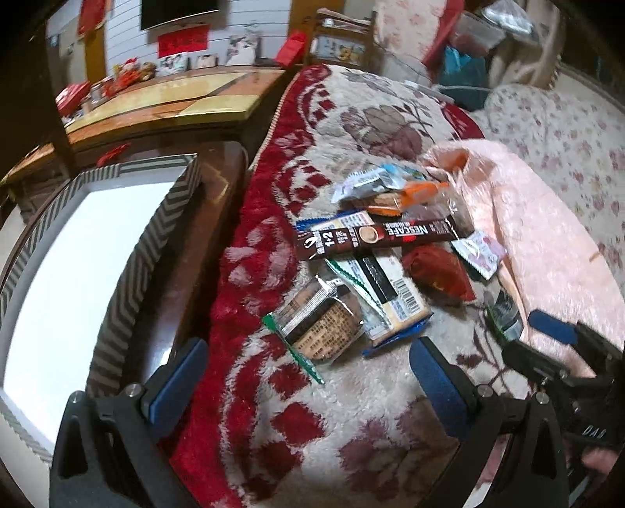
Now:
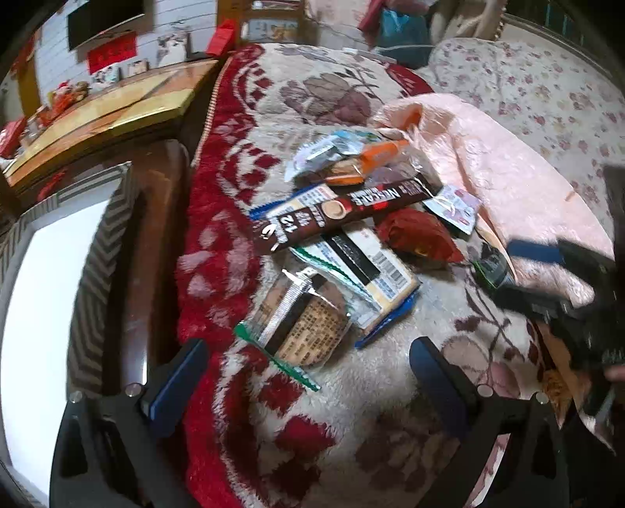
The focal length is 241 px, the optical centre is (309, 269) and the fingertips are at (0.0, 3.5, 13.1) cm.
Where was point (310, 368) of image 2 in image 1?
[319, 362]
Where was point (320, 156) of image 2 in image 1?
[366, 185]
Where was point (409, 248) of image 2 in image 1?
[428, 281]
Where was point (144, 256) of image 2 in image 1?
[196, 240]
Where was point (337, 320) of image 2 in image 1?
[351, 325]
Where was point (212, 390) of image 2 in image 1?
[230, 365]
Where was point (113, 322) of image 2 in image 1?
[156, 288]
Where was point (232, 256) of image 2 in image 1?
[274, 257]
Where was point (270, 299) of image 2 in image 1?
[300, 297]
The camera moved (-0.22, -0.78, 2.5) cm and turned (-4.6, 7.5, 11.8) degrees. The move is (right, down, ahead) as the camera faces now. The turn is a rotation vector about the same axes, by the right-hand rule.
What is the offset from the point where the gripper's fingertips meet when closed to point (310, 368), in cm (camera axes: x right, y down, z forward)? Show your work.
In image 1: (319, 362)
Lens distortion: small
With the camera's turn undone = (319, 362) rotated by (4.6, -7.5, -11.8) degrees = (304, 340)
Parallax in y = 340 - 368 = -28 px
Pixels from centre = 340 - 269 = 71 px
Depth = (focal length × move down - pixels from centre × move ahead) / parallax = (241 × (-0.78) - 71 × 2.5) / (-28) = (-187.98 - 177.5) / (-28) = -365.48 / (-28) = 13.1 cm
Right of the camera ≈ 0.1 cm
Down from the camera ≈ 5.7 cm
From the fingertips = (right, down, depth) - fingertips = (0.1, 5.7, 13.1) - (0.0, 3.5, 13.1) = (0.1, 2.2, 0.0) cm
Is that point where the fingertips would close? no
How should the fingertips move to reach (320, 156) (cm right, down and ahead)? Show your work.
In image 1: (366, 185)
Lens distortion: small
With the camera's turn undone = (366, 185) rotated by (4.6, -7.5, -11.8) degrees = (315, 158)
Parallax in x = 315 - 320 = -5 px, too small to triangulate
Estimated depth ≈ 19.8 cm
Right of the camera ≈ 1.0 cm
Down from the camera ≈ -10.1 cm
From the fingertips = (right, down, depth) - fingertips = (1.0, -10.1, 19.8) - (0.0, 3.5, 13.1) = (1.0, -13.6, 6.7) cm
Is that point where the fingertips would close? no
